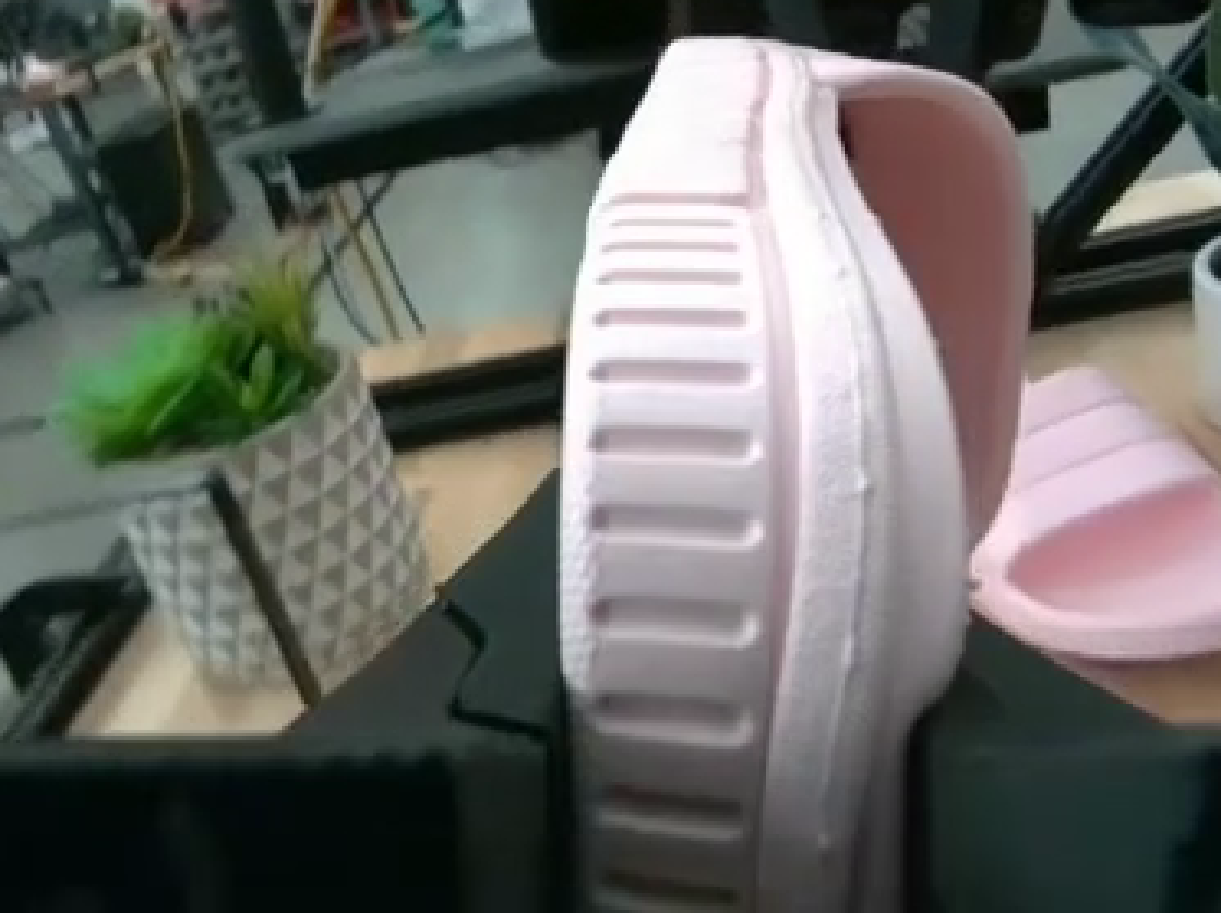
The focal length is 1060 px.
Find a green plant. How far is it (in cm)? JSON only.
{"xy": [217, 371], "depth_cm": 47.9}
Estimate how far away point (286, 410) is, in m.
0.48
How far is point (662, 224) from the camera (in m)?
0.08
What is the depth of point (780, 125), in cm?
8.9
